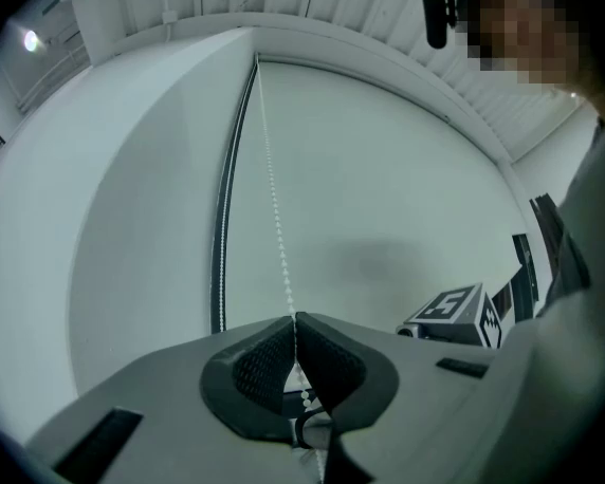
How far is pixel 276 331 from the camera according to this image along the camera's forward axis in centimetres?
8.0

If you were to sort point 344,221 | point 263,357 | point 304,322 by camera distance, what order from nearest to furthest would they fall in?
1. point 263,357
2. point 304,322
3. point 344,221

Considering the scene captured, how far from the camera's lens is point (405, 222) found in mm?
360

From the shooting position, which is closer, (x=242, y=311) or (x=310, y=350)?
(x=310, y=350)

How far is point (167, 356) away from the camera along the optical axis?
1.71 inches

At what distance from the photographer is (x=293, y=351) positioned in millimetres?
96

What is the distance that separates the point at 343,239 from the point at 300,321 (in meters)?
0.23

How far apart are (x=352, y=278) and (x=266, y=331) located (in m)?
0.23

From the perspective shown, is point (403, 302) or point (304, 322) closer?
point (304, 322)

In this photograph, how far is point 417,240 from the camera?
352 millimetres

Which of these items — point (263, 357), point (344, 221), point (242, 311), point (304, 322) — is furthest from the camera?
point (344, 221)

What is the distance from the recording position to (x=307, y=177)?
0.33 m

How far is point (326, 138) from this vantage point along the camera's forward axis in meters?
0.40

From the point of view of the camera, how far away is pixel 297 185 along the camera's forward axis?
0.32 m

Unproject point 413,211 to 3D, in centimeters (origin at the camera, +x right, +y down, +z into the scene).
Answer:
(29.8, -8.0, 38.1)

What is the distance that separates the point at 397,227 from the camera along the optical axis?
346mm

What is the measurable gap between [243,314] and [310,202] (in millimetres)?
235

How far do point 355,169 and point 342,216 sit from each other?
15.5 centimetres

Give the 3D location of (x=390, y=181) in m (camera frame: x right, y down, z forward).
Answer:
(0.247, -0.167, 0.399)

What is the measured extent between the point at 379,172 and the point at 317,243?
11.40 inches

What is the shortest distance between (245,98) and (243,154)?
30.5cm

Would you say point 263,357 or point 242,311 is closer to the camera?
point 263,357

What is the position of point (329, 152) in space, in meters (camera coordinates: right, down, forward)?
(0.072, -0.230, 0.377)
